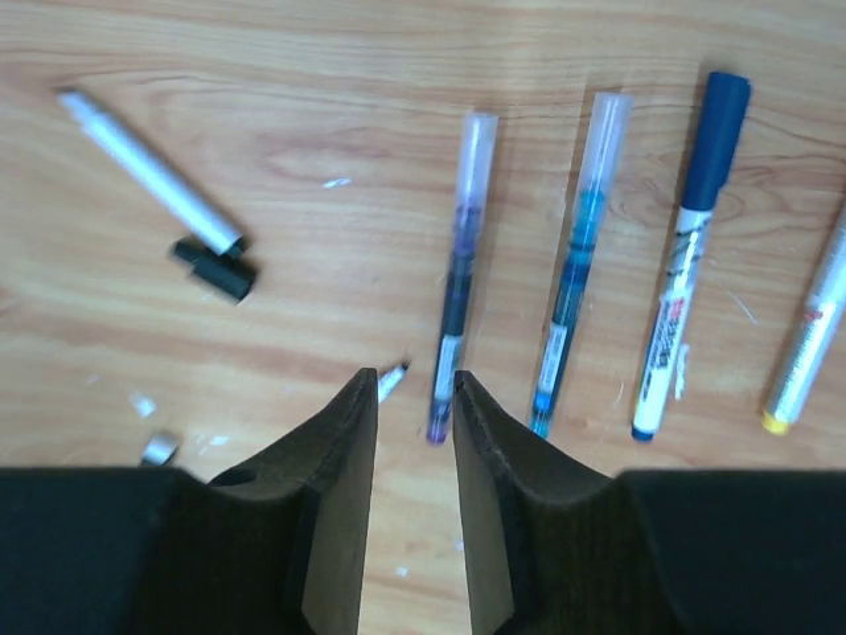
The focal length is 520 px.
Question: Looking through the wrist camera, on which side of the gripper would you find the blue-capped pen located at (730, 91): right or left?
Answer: right

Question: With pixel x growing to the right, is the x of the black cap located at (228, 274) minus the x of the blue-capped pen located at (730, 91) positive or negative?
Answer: negative

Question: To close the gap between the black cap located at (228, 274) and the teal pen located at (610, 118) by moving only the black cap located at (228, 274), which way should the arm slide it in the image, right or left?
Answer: right

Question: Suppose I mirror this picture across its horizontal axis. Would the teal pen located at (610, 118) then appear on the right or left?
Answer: right

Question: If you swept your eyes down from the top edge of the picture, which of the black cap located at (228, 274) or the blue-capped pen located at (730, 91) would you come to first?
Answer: the blue-capped pen

